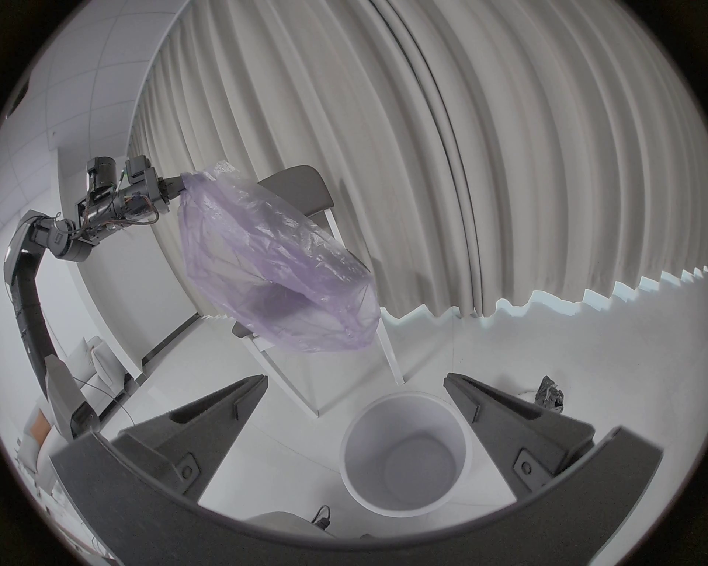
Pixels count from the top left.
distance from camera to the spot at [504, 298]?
~690 mm

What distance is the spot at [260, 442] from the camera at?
~539 mm

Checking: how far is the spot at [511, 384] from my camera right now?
~433 mm

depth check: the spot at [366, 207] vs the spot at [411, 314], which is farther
The spot at [411, 314]

